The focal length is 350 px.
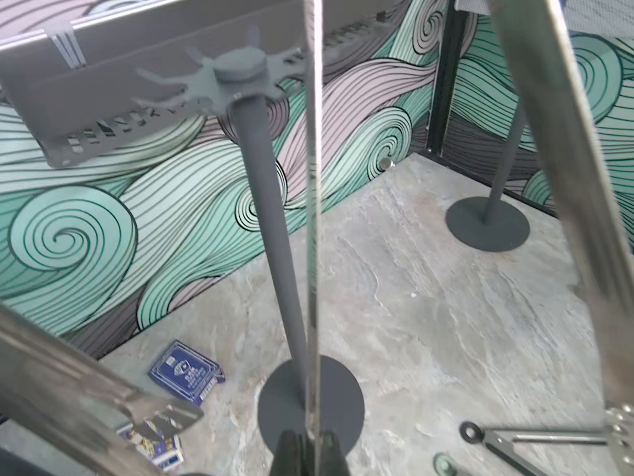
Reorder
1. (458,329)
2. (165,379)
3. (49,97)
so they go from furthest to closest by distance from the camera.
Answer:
(458,329) > (165,379) > (49,97)

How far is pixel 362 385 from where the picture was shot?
0.472 metres

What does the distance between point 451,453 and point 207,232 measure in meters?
0.462

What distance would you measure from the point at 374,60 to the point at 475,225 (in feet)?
1.121

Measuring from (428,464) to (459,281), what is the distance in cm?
27.0

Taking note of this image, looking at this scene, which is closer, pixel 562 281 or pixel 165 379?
pixel 165 379

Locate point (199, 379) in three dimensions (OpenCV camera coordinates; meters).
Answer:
(-0.164, 0.186, 0.473)

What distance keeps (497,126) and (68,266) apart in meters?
0.822

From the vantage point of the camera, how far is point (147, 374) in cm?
49.2

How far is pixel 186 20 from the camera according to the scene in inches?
14.86

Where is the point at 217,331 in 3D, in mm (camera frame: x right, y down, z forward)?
(-161, 141, 547)

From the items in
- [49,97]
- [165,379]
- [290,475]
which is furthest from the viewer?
[165,379]

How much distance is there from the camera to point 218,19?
39.7cm

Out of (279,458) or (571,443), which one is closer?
(279,458)

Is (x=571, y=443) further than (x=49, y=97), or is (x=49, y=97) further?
(x=571, y=443)

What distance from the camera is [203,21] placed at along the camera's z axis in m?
0.389

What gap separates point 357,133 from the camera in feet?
2.333

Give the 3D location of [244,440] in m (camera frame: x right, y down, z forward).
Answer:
(-0.093, 0.243, 0.434)

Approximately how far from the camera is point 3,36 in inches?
12.71

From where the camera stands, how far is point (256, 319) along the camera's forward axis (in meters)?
0.558

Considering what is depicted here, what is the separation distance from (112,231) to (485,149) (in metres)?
0.759

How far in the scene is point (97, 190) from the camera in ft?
1.473

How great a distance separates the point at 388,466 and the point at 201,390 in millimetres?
257
